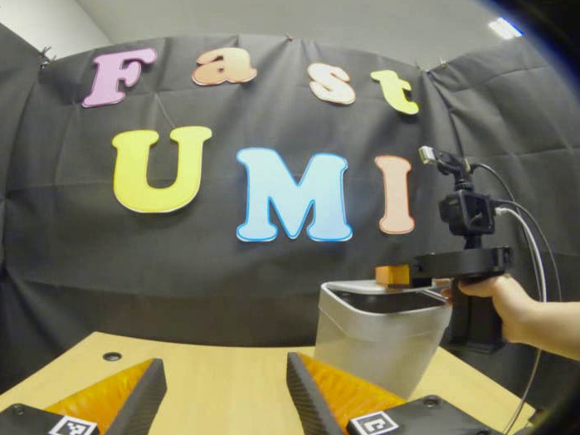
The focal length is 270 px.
Operator: what is distance of the spot at pixel (322, 74) to the camera
(in centimeters) Digits only.
Robot: 100.9
Operator: What's the distance to the garbage bin @ (379, 344) from the camera position? (in centimeters) Digits only.
Robot: 38.8
Operator: Of the two, the spot at pixel (228, 428) and the spot at pixel (315, 132), which one is farther back?
Robot: spot at pixel (315, 132)
Operator: Work out how far the spot at pixel (299, 301) is from the camera's viewpoint. (in centimeters) Digits only.
Robot: 87.0
Operator: I'd like the distance from the camera to the spot at pixel (221, 217). (in centimeters) Digits only.
Robot: 83.3
Operator: Could you estimate how far the spot at pixel (275, 358) is from the camera? (in centimeters) Digits only.
Robot: 75.6
